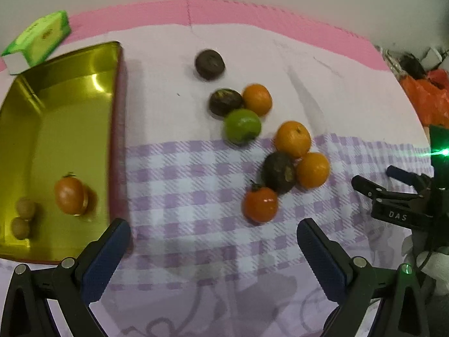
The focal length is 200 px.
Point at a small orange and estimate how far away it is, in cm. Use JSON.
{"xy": [257, 97], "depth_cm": 19.4}
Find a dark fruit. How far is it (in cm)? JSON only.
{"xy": [278, 172], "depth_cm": 16.5}
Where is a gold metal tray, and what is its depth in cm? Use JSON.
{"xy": [52, 127], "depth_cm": 17.9}
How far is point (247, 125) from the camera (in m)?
0.178
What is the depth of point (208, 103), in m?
0.220
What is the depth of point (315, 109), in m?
0.231
